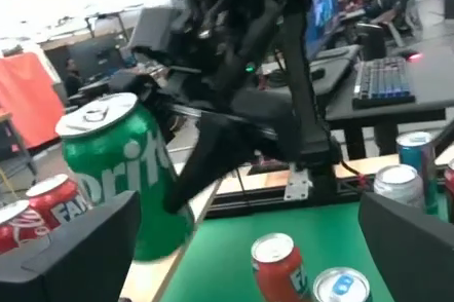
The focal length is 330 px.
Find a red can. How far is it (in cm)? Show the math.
Position in the image: (280, 274)
Opposite edges: (259, 289), (306, 276)
Size in the image = √((306 - 259)² + (289 - 276)²) = 49 px
Actual size ≈ 6.0 cm
Distance = focal length · actual size / size in the image = 330 · 6.0 / 49 = 40.4 cm
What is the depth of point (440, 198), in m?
0.60
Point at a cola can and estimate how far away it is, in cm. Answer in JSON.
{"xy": [13, 226], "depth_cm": 36.4}
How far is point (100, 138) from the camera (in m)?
0.21
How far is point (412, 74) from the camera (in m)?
1.10
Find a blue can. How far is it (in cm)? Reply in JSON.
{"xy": [415, 141], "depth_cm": 53.9}
